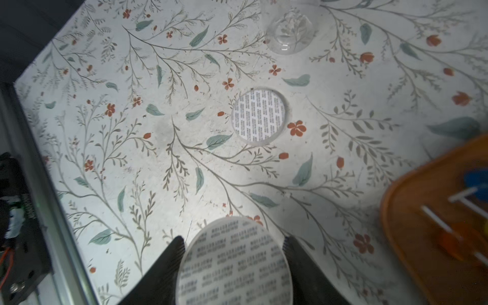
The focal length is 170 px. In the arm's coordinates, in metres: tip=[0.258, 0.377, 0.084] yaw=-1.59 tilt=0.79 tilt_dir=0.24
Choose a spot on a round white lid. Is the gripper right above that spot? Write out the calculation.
Round white lid: at (235, 267)
Spot straight below the gripper: (237, 247)
Gap right in the image ≈ 0.003 m
Gap up in the image ≈ -0.005 m
Image right, in the arm's axes = (cos(yaw), sin(yaw)) = (cos(-1.59), sin(-1.59)) = (-0.019, -1.000)
Image up, in the arm's axes = (-sin(yaw), cos(yaw)) = (1.000, -0.019)
Move = gap right × image right + gap up × image up = 0.003 × (-0.019, -1.000) + (-0.005) × (1.000, -0.019) = (-0.005, -0.003) m
Goal = tip + move = (0.258, 0.377) + (-0.005, -0.003) = (0.253, 0.374) m
Distance to move = √((-0.005)² + (-0.003)²) = 0.006 m
Lined up (within 0.02 m)? 0.006 < 0.02, so yes
